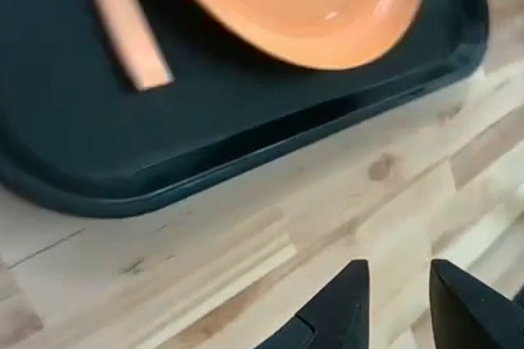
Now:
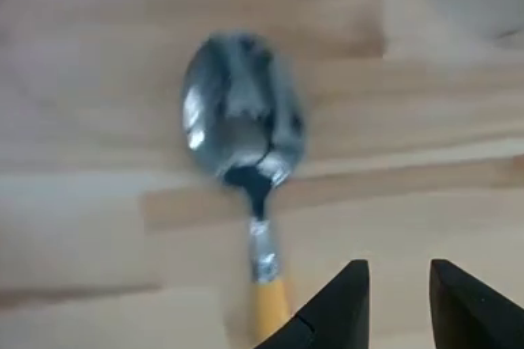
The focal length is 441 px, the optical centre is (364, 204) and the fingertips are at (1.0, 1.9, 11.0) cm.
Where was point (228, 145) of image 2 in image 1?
out of view
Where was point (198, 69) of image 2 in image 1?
out of view
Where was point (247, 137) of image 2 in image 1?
out of view
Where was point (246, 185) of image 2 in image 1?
out of view
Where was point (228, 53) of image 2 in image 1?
out of view
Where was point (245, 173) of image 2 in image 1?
out of view
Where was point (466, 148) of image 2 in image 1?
[144, 344]
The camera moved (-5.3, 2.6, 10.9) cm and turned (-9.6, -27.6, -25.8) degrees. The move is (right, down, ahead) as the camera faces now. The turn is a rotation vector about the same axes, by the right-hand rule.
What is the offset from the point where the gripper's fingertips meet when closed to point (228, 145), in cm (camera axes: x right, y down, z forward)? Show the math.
In image 1: out of view, so can't triangulate
Estimated depth ≈ 15.8 cm
Right of the camera = (x − centre x) × depth / focal length = (228 − 364) × 15.8 / 441 = -4.9 cm
Down from the camera = (y − centre y) × depth / focal length = (145 − 204) × 15.8 / 441 = -2.1 cm
From the fingertips = (right, down, depth) − fingertips = (-4.9, -2.1, 15.8) − (1.0, 1.9, 11.0) = (-5.9, -4.0, 4.8) cm
Is that point where the fingertips would close? no
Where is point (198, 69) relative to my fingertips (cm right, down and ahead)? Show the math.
In image 1: out of view, so can't triangulate
Estimated depth ≈ 14.1 cm
Right of the camera = (x − centre x) × depth / focal length = (198 − 364) × 14.1 / 441 = -5.3 cm
Down from the camera = (y − centre y) × depth / focal length = (69 − 204) × 14.1 / 441 = -4.3 cm
From the fingertips = (right, down, depth) − fingertips = (-5.3, -4.3, 14.1) − (1.0, 1.9, 11.0) = (-6.3, -6.2, 3.1) cm
Is that point where the fingertips would close? no
